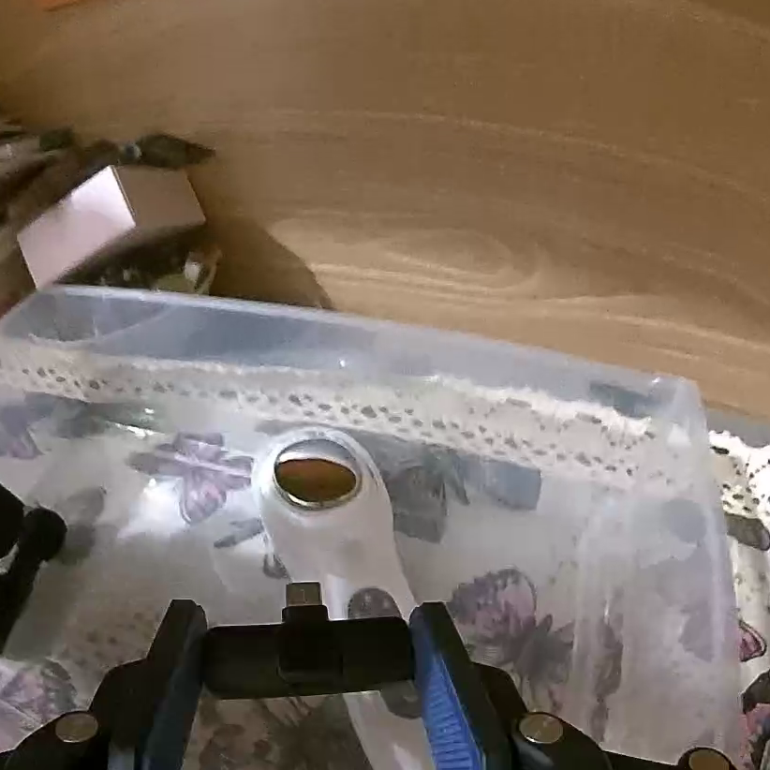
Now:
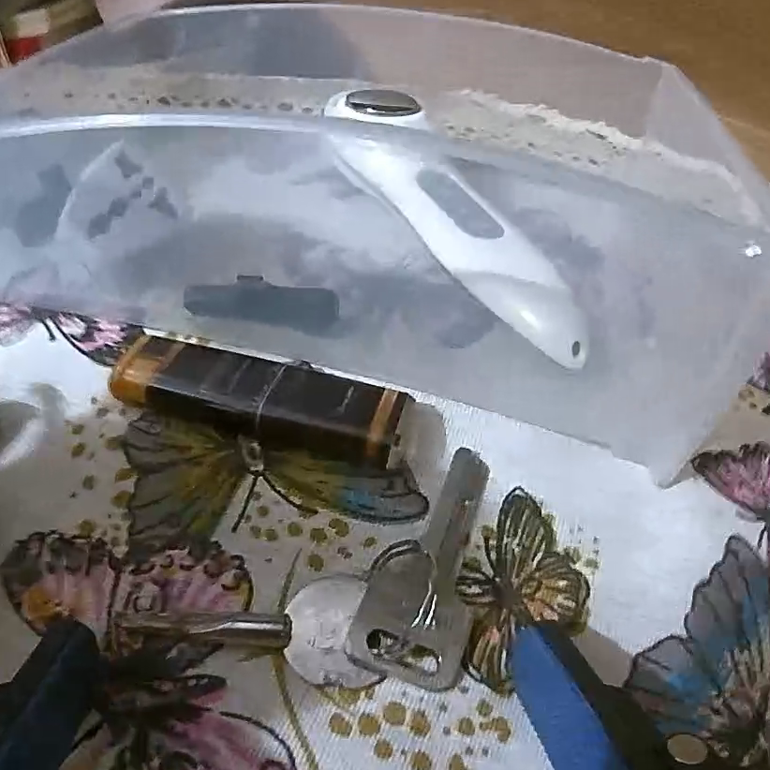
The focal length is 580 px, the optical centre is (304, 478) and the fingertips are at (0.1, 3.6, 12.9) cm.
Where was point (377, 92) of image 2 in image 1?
[313, 445]
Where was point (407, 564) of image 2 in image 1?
out of view
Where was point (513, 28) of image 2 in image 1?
[489, 344]
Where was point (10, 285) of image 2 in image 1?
out of view
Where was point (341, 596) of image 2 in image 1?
out of view
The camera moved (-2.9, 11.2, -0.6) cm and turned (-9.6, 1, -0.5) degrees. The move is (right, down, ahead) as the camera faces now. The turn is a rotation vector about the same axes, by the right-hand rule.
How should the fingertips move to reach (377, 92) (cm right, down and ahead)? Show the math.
Same point in image 1: (313, 445)
Lens distortion: too large to triangulate
Estimated depth ~ 19.3 cm
Right of the camera ~ 2.9 cm
Down from the camera ~ -15.5 cm
Offset = (right, down, depth) - fingertips = (2.9, -15.5, 19.3) - (0.1, 3.6, 12.9) = (2.8, -19.1, 6.4) cm
Would the fingertips close on that exact spot? no
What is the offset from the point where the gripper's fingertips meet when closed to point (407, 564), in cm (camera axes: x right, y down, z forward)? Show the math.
Same point in image 1: out of view, so can't triangulate
Estimated depth ~ 12.6 cm
Right of the camera = (x - centre x) * depth / focal length = (407 - 304) * 12.6 / 580 = 2.2 cm
Down from the camera = (y - centre y) * depth / focal length = (564 - 478) * 12.6 / 580 = 1.9 cm
Offset = (right, down, depth) - fingertips = (2.2, 1.9, 12.6) - (0.1, 3.6, 12.9) = (2.1, -1.7, -0.3) cm
Would the fingertips close on that exact spot? maybe
